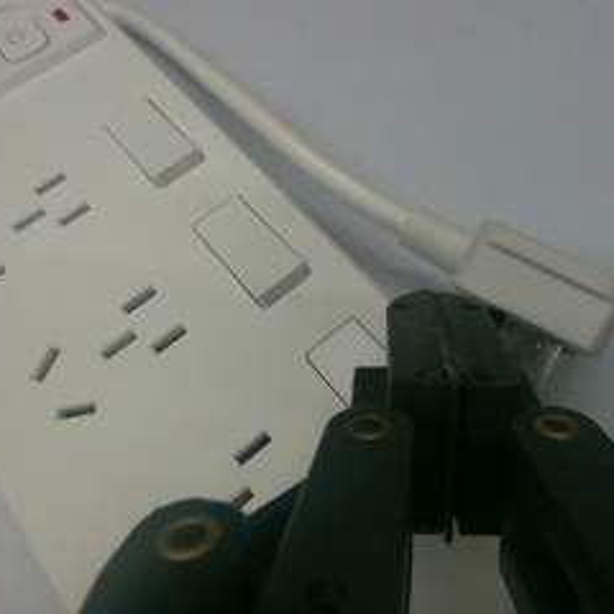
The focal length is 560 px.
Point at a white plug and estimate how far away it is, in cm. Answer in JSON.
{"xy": [518, 275], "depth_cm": 12.0}
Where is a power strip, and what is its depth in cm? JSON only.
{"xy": [144, 315], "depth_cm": 12.6}
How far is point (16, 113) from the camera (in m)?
0.152
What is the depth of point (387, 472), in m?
0.064
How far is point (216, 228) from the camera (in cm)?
13.4
